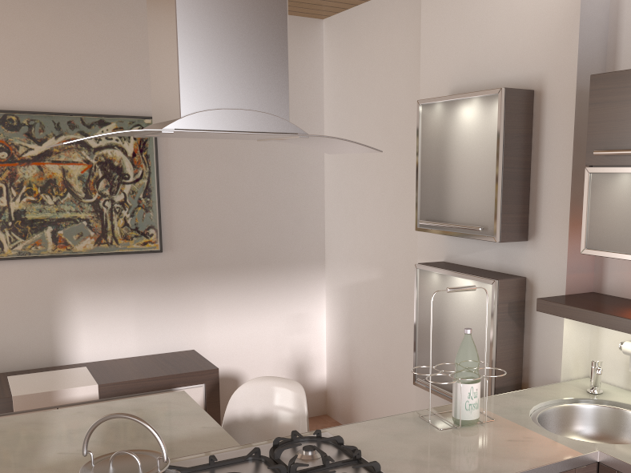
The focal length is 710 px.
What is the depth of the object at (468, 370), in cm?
232.4
